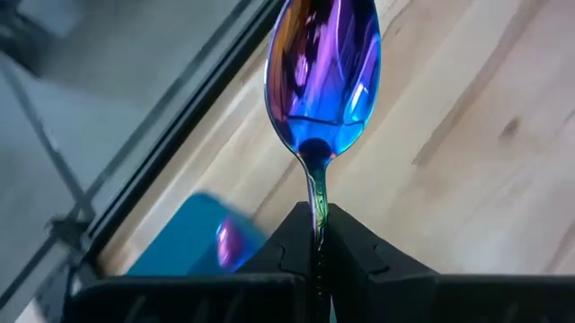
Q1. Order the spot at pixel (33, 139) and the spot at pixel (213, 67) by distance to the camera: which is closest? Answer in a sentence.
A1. The spot at pixel (213, 67) sits closer.

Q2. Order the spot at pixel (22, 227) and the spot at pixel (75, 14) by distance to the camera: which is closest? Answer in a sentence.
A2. The spot at pixel (22, 227) sits closer.

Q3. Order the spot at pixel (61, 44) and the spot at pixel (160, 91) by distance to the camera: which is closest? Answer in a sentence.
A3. The spot at pixel (160, 91) sits closer.

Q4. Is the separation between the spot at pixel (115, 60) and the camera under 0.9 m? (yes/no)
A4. no

